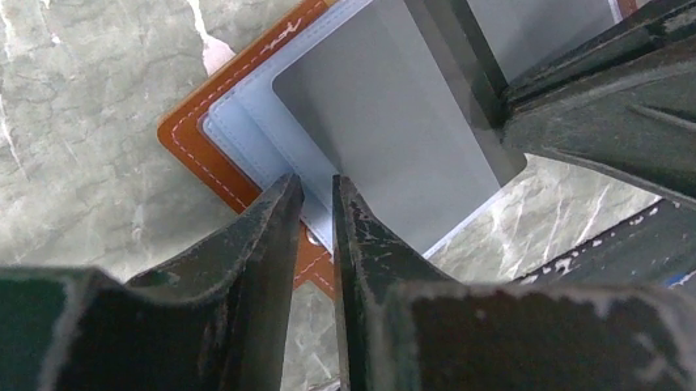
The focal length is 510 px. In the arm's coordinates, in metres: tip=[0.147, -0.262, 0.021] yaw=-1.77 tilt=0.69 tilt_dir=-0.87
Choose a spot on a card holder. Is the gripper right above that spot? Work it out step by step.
Card holder: pixel (236, 117)
Going straight down, the gripper lands at: (327, 181)
Error right in the image ≈ -0.026 m
Error up in the image ≈ 0.023 m
Image right, in the arm's axes = (cos(yaw), sin(yaw)) = (cos(-1.77), sin(-1.77)) = (-0.198, -0.980)
Image up, in the arm's axes = (-sin(yaw), cos(yaw)) = (0.980, -0.198)
Move = error right × image right + error up × image up = -0.026 × (-0.198, -0.980) + 0.023 × (0.980, -0.198) = (0.028, 0.021) m
New position = tip + move = (0.147, -0.262) + (0.028, 0.021) = (0.175, -0.241) m
Distance to move = √(0.028² + 0.021²) = 0.035 m
Lined up (within 0.02 m)? 0.035 ≥ 0.02, so no
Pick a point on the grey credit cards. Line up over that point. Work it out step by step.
Grey credit cards: pixel (374, 124)
Going straight down, the gripper lands at: (327, 181)
Error right in the image ≈ 0.014 m
Error up in the image ≈ 0.016 m
Image right, in the arm's axes = (cos(yaw), sin(yaw)) = (cos(-1.77), sin(-1.77)) = (-0.198, -0.980)
Image up, in the arm's axes = (-sin(yaw), cos(yaw)) = (0.980, -0.198)
Move = error right × image right + error up × image up = 0.014 × (-0.198, -0.980) + 0.016 × (0.980, -0.198) = (0.013, -0.017) m
New position = tip + move = (0.147, -0.262) + (0.013, -0.017) = (0.160, -0.279) m
Distance to move = √(0.013² + (-0.017)²) = 0.021 m
Lined up before moving (within 0.02 m)? 0.021 ≥ 0.02, so no
